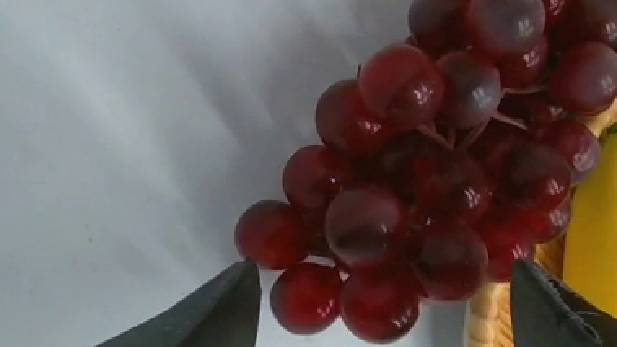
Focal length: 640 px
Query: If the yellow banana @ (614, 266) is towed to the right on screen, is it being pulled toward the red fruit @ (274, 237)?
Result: no
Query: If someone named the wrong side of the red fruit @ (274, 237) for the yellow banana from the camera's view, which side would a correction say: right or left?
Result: right
